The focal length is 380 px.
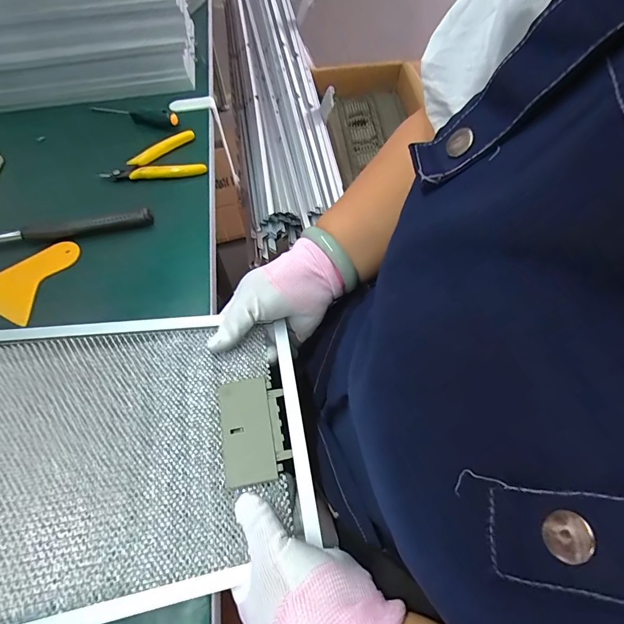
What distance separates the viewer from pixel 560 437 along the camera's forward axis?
5.00 inches

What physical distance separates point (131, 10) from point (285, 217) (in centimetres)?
31.5

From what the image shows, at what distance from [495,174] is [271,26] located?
923mm

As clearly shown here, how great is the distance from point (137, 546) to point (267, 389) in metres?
0.14

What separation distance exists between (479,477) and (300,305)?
0.22 m

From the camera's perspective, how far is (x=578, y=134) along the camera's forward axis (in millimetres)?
142

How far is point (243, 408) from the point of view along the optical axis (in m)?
0.32

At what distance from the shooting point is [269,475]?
0.29 meters

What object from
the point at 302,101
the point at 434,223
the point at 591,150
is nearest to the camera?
the point at 591,150

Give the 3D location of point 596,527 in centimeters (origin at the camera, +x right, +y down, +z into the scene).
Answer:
(8.4, 6.4, 10.8)

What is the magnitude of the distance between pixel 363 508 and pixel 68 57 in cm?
64.9

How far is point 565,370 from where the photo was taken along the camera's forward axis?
0.438 feet

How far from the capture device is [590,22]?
0.15m

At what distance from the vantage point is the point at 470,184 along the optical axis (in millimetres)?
181

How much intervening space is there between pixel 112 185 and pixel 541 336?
0.49 m

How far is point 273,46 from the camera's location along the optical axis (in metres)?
0.83

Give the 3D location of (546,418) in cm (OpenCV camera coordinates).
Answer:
(8.4, 3.8, 13.2)

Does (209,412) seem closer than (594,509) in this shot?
No

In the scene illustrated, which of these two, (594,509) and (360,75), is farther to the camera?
(360,75)

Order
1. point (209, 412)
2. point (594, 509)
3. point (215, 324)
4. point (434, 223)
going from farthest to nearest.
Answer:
1. point (215, 324)
2. point (209, 412)
3. point (434, 223)
4. point (594, 509)

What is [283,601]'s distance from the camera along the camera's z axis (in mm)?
212

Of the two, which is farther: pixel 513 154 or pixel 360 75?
pixel 360 75

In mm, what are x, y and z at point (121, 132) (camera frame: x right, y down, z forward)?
(-267, -251, 546)
